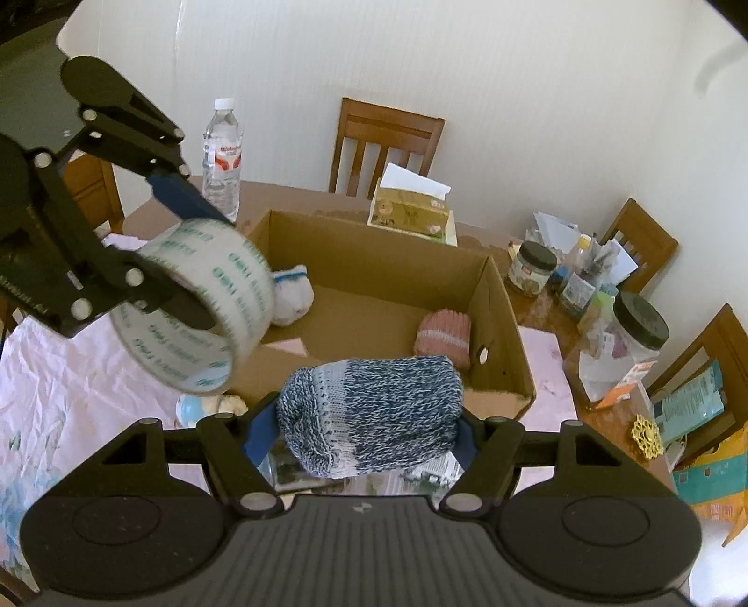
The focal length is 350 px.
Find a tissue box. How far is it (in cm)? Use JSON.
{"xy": [411, 215], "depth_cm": 57.8}
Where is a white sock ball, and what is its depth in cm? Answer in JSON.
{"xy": [291, 294], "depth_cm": 39.1}
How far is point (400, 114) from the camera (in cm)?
111.0
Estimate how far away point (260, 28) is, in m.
0.92
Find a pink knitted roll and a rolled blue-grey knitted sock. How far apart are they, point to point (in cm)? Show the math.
Pink knitted roll: pixel (441, 334), depth ≈ 39.9 cm
Rolled blue-grey knitted sock: pixel (369, 410), depth ≈ 11.7 cm
Offset across the image ≈ 9.2 cm
Depth offset = 39.9 − 11.7 = 28.2 cm
Distance = √(offset across the image² + depth offset²) = √(9.2² + 28.2²) = 29.7 cm
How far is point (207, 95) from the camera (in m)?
1.11
